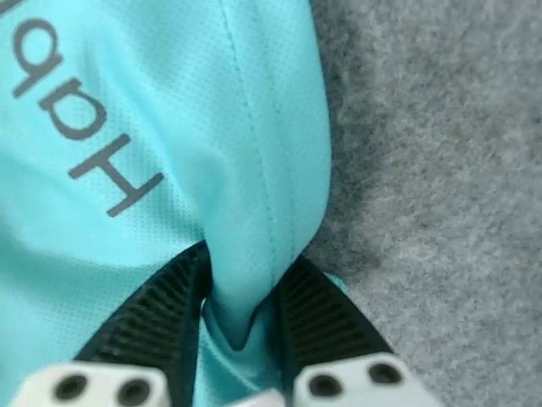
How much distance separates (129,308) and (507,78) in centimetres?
10.9

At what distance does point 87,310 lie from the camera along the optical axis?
13.4 cm

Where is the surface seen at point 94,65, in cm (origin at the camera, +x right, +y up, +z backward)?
(-4.6, 3.5, -10.3)

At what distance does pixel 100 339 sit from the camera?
3.35 inches

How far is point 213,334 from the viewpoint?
0.12 meters

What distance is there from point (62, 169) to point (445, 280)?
0.12 meters

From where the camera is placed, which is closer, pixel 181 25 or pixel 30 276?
pixel 181 25

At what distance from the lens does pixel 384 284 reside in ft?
0.40

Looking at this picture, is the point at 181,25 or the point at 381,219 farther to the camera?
the point at 381,219

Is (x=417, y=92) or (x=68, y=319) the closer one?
(x=417, y=92)

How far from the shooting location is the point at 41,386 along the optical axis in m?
0.07

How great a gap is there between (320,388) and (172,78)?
0.253 ft

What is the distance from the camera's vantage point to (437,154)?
104mm

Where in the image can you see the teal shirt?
(169,126)

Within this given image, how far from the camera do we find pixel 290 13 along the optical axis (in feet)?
0.29

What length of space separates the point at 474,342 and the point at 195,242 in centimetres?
9.7

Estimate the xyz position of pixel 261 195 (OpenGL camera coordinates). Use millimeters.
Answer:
(-1, 1, -97)

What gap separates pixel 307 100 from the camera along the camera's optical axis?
9.5 cm
